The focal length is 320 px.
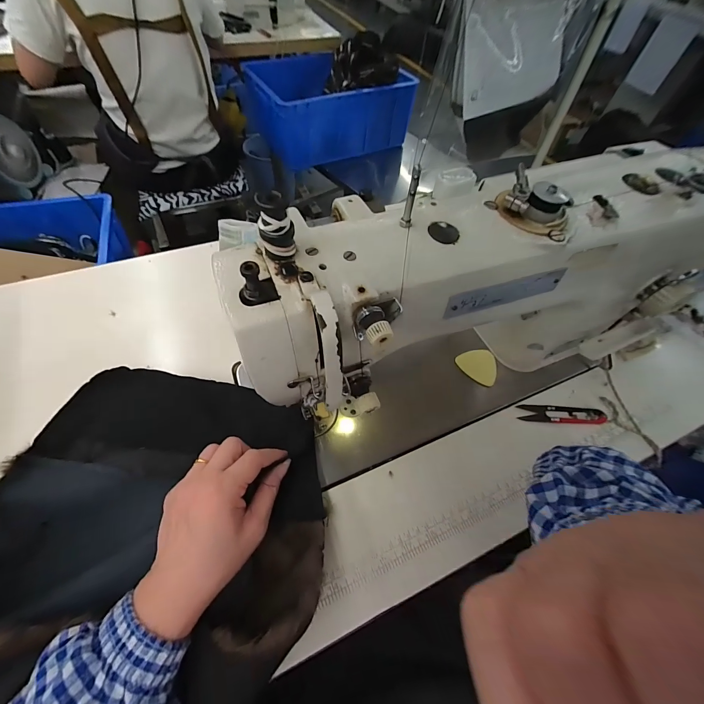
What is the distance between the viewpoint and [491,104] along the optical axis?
49.7 centimetres

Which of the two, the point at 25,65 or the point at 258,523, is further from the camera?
the point at 25,65

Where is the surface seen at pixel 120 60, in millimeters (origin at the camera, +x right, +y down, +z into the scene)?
(-524, -660, 723)

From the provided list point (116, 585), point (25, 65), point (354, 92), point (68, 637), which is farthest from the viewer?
point (354, 92)

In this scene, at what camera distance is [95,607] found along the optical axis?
0.801 ft

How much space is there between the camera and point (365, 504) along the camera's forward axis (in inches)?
12.81

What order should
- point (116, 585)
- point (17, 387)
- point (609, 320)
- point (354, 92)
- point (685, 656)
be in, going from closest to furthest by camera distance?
point (685, 656) < point (116, 585) < point (17, 387) < point (609, 320) < point (354, 92)

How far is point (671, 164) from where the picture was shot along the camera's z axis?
0.290m

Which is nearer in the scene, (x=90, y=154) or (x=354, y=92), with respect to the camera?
(x=354, y=92)

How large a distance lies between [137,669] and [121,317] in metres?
0.379

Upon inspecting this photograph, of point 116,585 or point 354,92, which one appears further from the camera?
point 354,92

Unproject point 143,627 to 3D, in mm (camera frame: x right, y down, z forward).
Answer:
(-138, 183, 212)

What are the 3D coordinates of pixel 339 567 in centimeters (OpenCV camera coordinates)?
(-1.1, 20.1, 29.8)

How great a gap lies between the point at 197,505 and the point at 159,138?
1.027 metres

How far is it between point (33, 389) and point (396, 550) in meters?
0.432

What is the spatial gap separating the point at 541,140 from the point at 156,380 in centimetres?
76.0

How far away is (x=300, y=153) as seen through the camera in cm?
111.5

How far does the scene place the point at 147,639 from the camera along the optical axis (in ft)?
0.682

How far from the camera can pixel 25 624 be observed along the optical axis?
220 millimetres

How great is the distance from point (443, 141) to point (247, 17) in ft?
3.683

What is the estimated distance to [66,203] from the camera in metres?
0.836

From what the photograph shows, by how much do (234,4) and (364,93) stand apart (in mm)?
564

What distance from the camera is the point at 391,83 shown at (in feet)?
3.603
